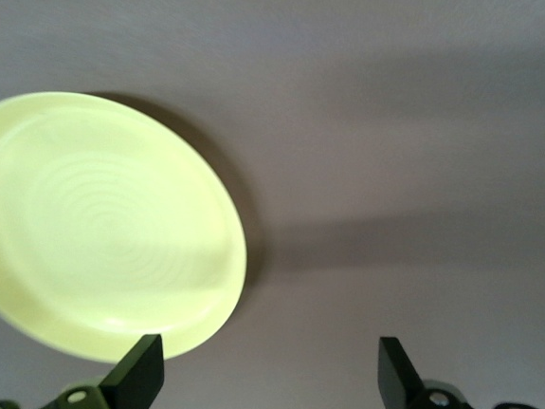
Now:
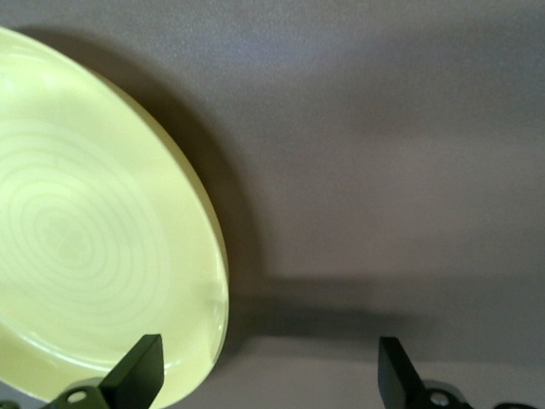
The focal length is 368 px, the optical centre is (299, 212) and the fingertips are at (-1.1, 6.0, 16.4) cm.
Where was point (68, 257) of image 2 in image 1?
[114, 247]
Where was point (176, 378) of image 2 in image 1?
[203, 324]
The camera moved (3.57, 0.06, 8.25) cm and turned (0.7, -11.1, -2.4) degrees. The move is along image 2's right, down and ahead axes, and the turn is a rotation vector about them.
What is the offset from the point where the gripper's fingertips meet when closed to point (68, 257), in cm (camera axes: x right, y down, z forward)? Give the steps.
Same point in image 1: (114, 247)
Lens distortion: small
Corrected for the turn = (114, 247) rotated by (-0.7, 11.1, 2.4) degrees = (195, 243)
Shift in x = 195 − 68 = 127 px
Pixels from centre = 195 − 299 = -104 px
Depth = (focal length × move right − pixels from centre × move ahead) ÷ shift = (368 × 3.57 − (-104) × 8.25) ÷ 127 = (1313.76 − (-858)) ÷ 127 = 2171.76 ÷ 127 = 17.1 cm
Right of the camera = (x − centre x) × depth ÷ focal length = (68 − 299) × 17.1 ÷ 368 = -10.7 cm
Down from the camera = (y − centre y) × depth ÷ focal length = (257 − 212) × 17.1 ÷ 368 = 2.1 cm
Offset = (right, down, depth) − fingertips = (-10.7, 2.1, 17.1) − (-1.1, 6.0, 16.4) = (-9.6, -3.9, 0.7) cm
Would closing now pinch that exact spot? no
